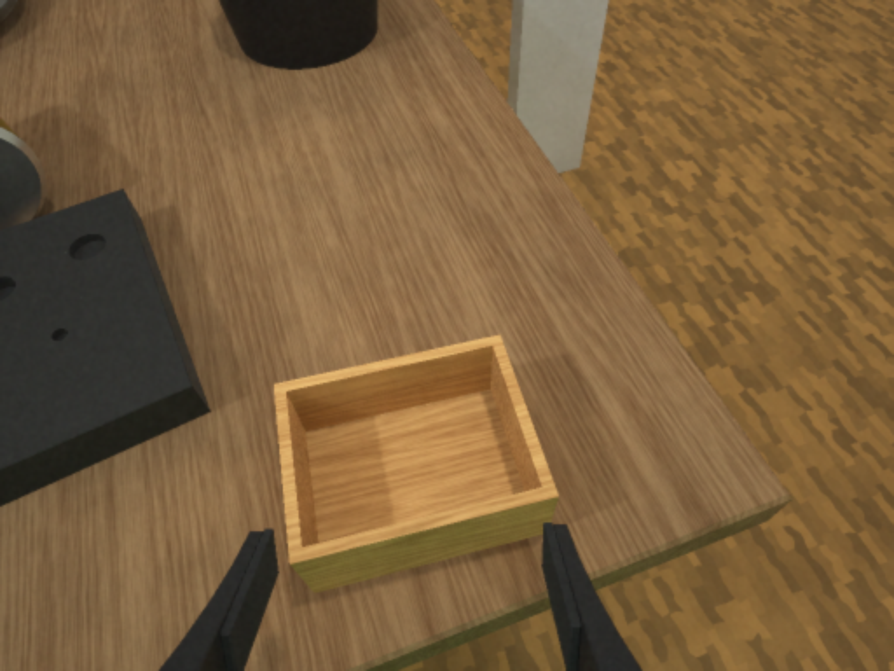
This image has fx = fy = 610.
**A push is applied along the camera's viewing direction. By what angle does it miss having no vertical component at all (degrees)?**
Approximately 54 deg

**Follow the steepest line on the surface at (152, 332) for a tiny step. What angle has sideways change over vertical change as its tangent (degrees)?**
Approximately 90 deg

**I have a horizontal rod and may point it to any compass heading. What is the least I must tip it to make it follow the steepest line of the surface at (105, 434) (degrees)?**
Approximately 89 deg

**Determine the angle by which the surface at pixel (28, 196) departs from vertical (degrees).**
Approximately 0 deg

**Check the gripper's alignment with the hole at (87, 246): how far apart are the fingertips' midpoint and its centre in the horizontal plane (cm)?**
Approximately 24cm

